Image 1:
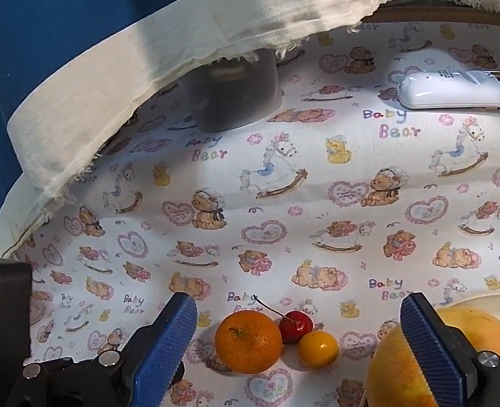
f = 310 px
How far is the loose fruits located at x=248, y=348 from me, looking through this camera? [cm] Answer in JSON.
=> {"estimate_cm": 19.4}
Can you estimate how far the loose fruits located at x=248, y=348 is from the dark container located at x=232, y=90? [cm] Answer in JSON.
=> {"estimate_cm": 18.4}
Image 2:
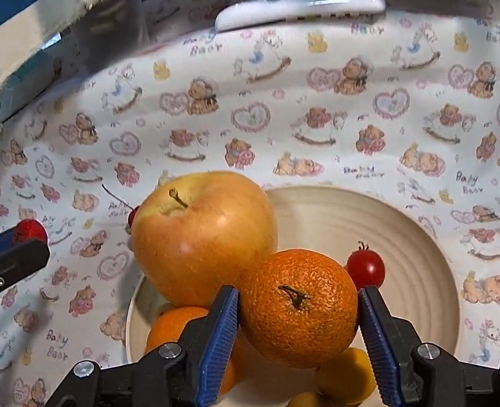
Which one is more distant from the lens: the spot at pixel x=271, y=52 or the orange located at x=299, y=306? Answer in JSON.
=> {"estimate": "spot at pixel x=271, y=52"}
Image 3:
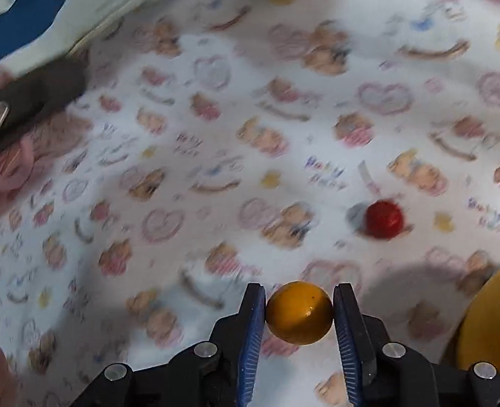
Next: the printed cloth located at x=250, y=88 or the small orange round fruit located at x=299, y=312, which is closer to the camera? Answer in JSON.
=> {"estimate": "small orange round fruit"}
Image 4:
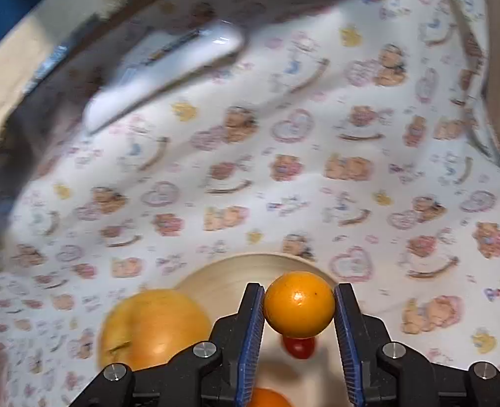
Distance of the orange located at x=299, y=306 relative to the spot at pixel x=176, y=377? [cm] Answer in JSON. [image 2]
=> {"estimate_cm": 5.0}
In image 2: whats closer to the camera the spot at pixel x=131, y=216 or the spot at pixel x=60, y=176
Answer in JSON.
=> {"estimate": "spot at pixel x=131, y=216"}
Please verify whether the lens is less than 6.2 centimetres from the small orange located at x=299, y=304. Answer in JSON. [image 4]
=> {"estimate": false}
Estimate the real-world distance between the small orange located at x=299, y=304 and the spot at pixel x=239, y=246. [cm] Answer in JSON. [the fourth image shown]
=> {"estimate_cm": 17.4}
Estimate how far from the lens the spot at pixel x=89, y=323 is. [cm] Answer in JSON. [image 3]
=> {"estimate_cm": 18.5}
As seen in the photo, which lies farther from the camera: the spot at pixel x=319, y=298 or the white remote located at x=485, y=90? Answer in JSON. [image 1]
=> {"estimate": "spot at pixel x=319, y=298"}
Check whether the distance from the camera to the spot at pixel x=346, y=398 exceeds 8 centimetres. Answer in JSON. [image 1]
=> {"estimate": true}
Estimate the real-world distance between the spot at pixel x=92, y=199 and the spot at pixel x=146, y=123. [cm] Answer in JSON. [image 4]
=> {"estimate_cm": 8.9}
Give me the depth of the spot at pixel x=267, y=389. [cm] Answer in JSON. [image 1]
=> {"estimate_cm": 19.5}
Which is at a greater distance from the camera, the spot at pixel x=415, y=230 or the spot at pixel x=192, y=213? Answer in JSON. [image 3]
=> {"estimate": "spot at pixel x=192, y=213"}
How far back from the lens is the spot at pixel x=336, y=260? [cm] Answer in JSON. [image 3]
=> {"estimate_cm": 18.1}
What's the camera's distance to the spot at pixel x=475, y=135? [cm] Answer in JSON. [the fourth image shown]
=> {"estimate_cm": 25.0}
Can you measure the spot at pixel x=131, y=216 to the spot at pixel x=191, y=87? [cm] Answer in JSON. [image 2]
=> {"estimate_cm": 12.9}
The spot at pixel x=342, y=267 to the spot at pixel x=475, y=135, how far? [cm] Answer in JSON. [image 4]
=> {"estimate_cm": 20.9}
